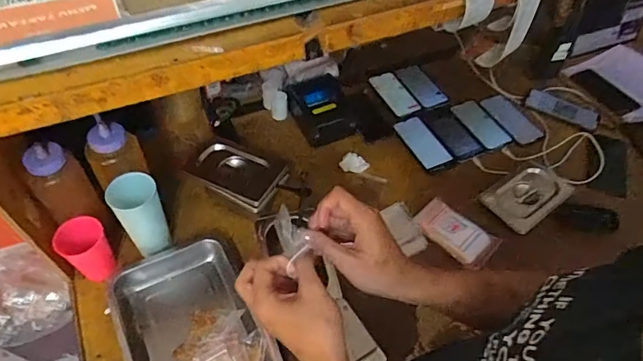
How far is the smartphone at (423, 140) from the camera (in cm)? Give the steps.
Edge pixels: (403, 121), (441, 166)
Real span across the line of sight ≈ 13.3 cm
Span in the image = √((441 - 403)² + (166 - 121)²) = 59 px
Focal length ≈ 450 px
Depth = focal length × real span / span in the image = 450 × 13.3 / 59 = 101.4 cm
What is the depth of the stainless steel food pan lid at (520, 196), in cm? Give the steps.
Edge pixels: (499, 218), (553, 172)
Real span across the line of sight ≈ 14.7 cm
Span in the image = √((553 - 499)² + (218 - 172)²) = 71 px
Depth = focal length × real span / span in the image = 450 × 14.7 / 71 = 93.2 cm
